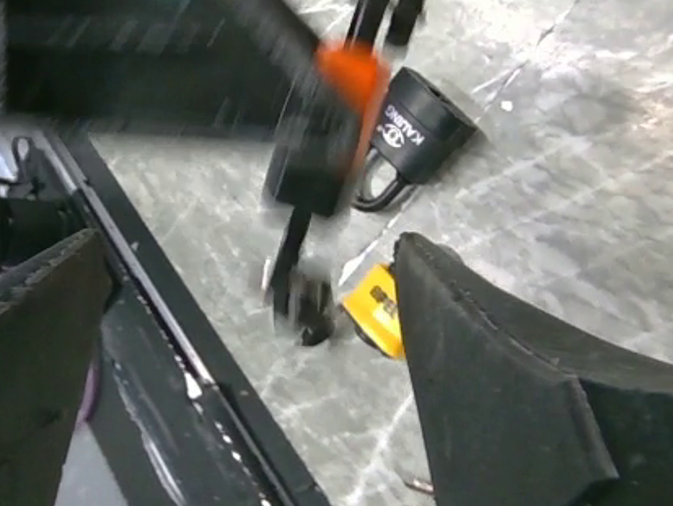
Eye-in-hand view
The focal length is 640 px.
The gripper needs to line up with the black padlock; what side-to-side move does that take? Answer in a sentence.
In the left-right direction, the black padlock is displaced from the claw by 9.2cm right.
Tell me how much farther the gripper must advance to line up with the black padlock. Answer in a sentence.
In the pointing direction, the distance still to close between the jaws and the black padlock is 17.3cm.
